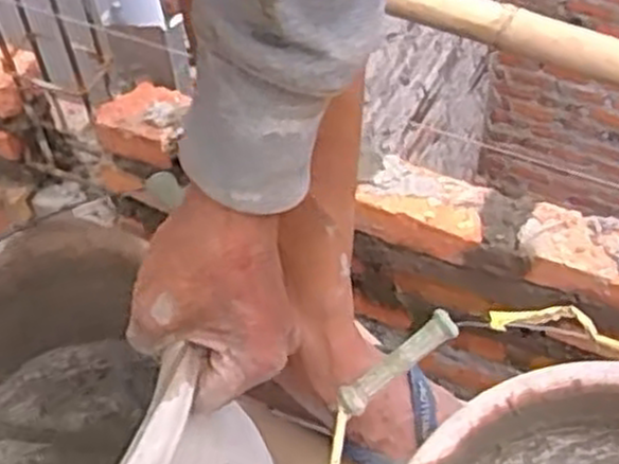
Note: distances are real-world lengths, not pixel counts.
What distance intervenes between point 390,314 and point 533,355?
0.181 metres

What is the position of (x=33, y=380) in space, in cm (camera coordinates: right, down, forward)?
(-18.5, 10.4, 59.9)

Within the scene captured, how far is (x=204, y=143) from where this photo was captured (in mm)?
412

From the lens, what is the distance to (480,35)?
4.114ft

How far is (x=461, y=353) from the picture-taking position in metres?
0.954

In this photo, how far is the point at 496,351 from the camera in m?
0.928

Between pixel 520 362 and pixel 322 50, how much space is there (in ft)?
2.038

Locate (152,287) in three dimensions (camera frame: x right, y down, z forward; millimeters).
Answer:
(-74, 28, 421)

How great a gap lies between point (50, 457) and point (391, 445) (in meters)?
0.233

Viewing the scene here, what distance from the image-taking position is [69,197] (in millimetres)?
1141

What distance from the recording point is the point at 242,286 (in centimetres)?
41.7

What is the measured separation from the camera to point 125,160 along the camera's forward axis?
39.91 inches

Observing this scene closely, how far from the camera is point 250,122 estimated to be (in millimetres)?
388

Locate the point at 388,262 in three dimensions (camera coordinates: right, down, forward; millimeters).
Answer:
(88, 34, 889)

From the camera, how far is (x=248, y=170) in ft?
1.284
